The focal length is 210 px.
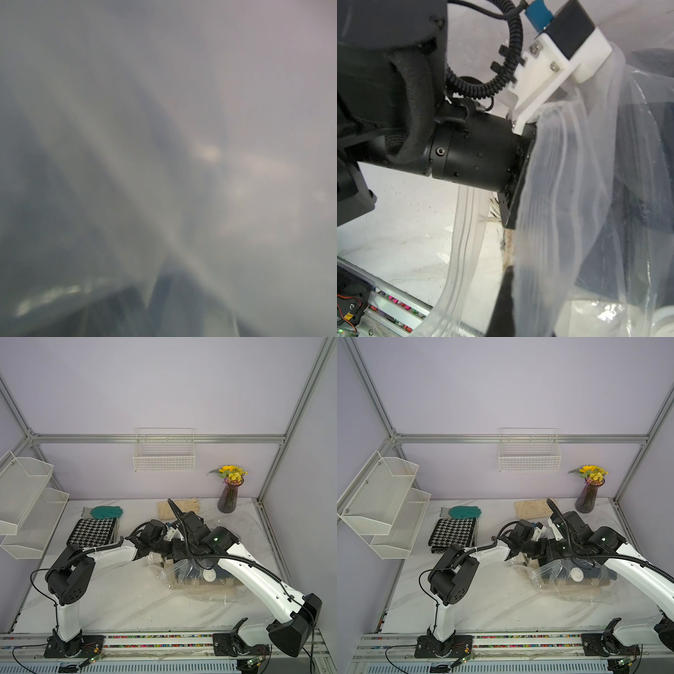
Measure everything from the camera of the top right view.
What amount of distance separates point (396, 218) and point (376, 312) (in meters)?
0.166

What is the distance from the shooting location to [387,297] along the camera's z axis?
40.8 centimetres

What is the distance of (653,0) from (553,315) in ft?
1.383

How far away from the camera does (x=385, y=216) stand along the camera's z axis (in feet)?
1.360

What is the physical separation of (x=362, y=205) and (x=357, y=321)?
405mm

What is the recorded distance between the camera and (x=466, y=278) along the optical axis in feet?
1.173

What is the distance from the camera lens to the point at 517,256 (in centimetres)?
9.4

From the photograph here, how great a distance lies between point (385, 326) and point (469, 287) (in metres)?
0.187

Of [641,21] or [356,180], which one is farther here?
[641,21]

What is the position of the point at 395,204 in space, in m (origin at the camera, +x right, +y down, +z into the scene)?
(-0.205, 0.062, 0.409)

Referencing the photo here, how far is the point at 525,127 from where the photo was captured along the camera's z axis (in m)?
0.144

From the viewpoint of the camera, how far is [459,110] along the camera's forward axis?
0.142 m

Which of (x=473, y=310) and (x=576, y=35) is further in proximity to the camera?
(x=473, y=310)

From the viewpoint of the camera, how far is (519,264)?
0.091 meters

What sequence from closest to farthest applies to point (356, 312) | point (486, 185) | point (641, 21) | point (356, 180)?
1. point (356, 180)
2. point (486, 185)
3. point (641, 21)
4. point (356, 312)

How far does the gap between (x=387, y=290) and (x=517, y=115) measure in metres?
0.420

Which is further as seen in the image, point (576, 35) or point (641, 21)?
point (641, 21)

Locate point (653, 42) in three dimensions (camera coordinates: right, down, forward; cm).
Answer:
(22.4, -17.7, 29.3)

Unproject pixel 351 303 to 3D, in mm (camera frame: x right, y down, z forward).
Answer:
(-282, 231, 412)

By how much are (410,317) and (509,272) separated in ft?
1.320

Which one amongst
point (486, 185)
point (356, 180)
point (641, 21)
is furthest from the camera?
point (641, 21)

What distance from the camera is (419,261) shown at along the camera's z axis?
38.8 centimetres

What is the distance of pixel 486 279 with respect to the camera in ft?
1.148
